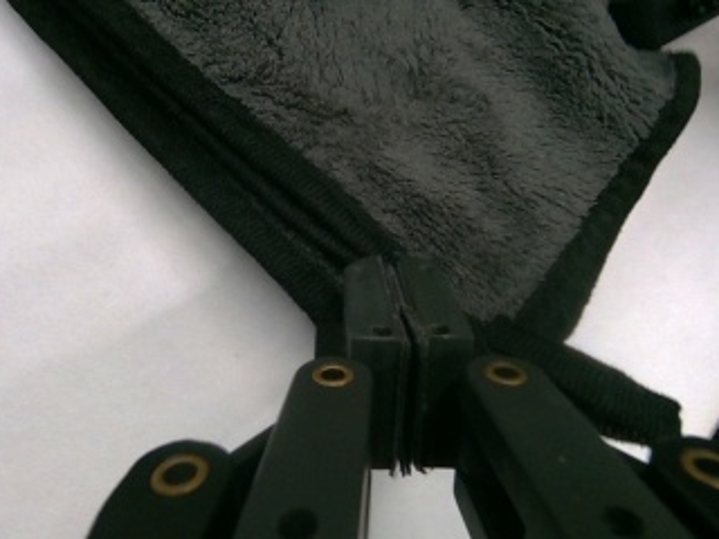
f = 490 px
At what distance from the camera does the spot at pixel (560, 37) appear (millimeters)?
172 mm
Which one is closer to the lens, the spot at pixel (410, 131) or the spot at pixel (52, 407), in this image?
The spot at pixel (52, 407)
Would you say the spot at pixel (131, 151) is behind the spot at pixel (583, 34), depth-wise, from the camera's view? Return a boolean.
False
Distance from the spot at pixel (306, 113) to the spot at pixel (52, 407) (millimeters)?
90 mm
